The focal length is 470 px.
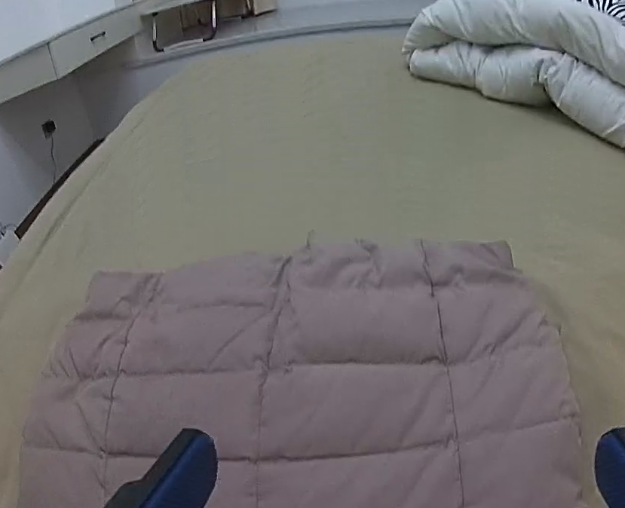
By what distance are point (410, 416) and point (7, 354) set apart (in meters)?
0.528

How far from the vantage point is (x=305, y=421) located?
0.325 m

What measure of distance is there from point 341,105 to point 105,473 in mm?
898

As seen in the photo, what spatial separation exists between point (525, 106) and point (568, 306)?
64.9 cm

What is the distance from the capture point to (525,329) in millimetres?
364

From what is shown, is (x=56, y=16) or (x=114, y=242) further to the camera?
(x=56, y=16)

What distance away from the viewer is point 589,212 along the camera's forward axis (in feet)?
1.875

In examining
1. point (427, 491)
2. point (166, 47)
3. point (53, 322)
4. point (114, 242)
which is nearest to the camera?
point (427, 491)

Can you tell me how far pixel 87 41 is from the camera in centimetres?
177.6

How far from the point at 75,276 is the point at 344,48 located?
1.268 m

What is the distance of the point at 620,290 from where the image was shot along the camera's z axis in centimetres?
44.3

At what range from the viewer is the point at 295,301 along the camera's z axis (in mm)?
406

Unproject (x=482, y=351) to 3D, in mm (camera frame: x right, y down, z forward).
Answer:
(138, 80, 353)

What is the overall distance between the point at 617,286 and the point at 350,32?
2.158m

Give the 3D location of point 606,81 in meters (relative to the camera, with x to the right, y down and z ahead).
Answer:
(0.543, -0.350, 0.713)

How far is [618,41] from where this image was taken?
0.663m

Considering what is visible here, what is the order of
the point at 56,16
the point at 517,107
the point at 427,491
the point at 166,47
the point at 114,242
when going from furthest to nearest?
the point at 166,47
the point at 56,16
the point at 517,107
the point at 114,242
the point at 427,491

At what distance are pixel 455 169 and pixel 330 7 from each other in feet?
8.369

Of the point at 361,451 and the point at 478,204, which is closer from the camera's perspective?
the point at 361,451

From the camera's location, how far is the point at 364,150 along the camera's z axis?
0.800 meters

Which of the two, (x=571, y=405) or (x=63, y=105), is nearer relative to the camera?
(x=571, y=405)

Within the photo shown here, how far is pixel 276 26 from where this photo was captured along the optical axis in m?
2.365

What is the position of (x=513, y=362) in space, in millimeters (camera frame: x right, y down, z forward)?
(160, 87, 340)
